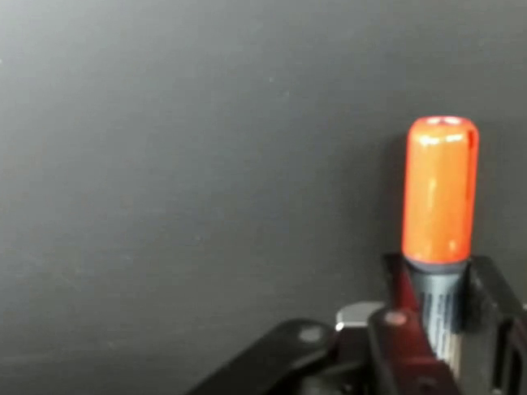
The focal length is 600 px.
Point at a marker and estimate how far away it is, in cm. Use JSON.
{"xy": [442, 136], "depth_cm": 15.1}
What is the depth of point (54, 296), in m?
0.19
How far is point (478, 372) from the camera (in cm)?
14.7
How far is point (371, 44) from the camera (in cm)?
16.3
